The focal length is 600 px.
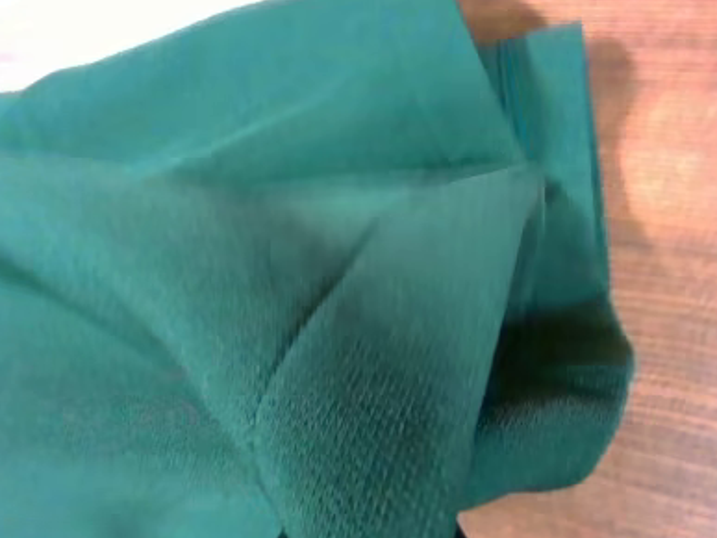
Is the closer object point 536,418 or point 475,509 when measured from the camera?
point 536,418

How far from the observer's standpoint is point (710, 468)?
172 millimetres

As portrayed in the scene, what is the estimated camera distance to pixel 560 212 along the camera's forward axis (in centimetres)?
17.9

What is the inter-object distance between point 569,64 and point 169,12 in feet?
0.54

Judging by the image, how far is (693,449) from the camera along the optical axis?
0.17 meters

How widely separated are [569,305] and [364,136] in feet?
0.27

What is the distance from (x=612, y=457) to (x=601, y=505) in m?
0.02

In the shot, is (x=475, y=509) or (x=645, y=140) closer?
(x=645, y=140)

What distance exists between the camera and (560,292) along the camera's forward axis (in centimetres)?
18.0

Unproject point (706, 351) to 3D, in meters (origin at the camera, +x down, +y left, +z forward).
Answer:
(0.024, -0.102, 0.172)

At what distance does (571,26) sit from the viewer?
17.9cm

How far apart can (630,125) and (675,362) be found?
7.3 cm

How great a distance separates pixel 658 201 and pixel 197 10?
0.19 metres

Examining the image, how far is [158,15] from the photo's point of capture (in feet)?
0.82

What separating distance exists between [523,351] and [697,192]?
0.07 metres

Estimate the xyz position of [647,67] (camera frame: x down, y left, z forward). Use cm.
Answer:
(-6.1, -8.8, 17.7)

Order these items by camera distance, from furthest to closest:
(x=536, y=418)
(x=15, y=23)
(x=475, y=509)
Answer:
(x=15, y=23) > (x=475, y=509) > (x=536, y=418)

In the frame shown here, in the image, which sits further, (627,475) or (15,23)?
(15,23)

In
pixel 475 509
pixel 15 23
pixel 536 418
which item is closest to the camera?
pixel 536 418

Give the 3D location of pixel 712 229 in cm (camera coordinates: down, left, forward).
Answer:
(-1.2, -10.4, 17.1)

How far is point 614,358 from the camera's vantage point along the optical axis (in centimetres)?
17.8

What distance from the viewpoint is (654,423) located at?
17.8 cm

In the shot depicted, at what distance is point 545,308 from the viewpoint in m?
0.18
